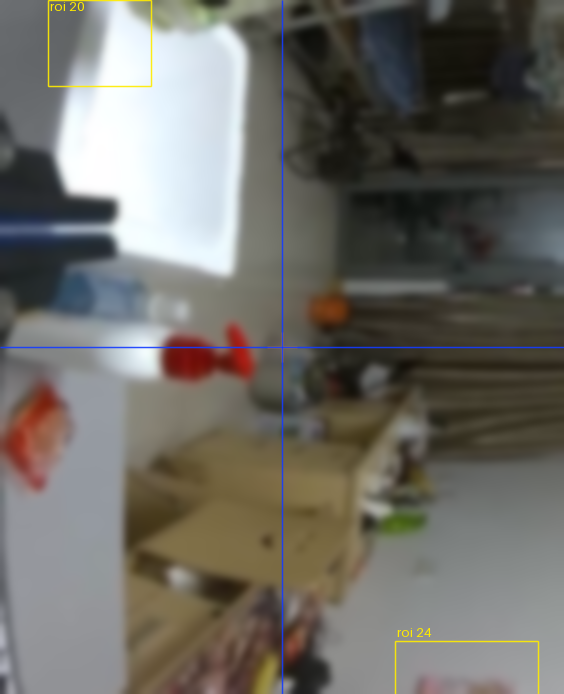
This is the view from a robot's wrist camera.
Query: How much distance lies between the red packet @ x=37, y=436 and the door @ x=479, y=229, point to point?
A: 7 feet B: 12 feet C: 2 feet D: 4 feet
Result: B: 12 feet
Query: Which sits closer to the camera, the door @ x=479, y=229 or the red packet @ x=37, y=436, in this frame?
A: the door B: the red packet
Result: B: the red packet
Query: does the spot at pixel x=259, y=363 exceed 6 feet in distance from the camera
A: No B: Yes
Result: B: Yes
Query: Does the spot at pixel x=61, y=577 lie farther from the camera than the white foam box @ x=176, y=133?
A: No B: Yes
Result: B: Yes
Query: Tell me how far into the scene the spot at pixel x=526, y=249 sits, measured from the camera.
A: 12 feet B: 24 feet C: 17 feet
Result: A: 12 feet
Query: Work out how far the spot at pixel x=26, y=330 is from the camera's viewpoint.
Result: 1 foot
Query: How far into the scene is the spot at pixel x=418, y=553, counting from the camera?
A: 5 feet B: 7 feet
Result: B: 7 feet
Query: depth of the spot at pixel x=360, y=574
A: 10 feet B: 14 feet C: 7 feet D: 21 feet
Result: C: 7 feet
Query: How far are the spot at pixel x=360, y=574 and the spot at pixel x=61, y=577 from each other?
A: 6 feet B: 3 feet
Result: A: 6 feet
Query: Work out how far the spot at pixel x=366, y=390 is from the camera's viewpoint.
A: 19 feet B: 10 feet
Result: B: 10 feet
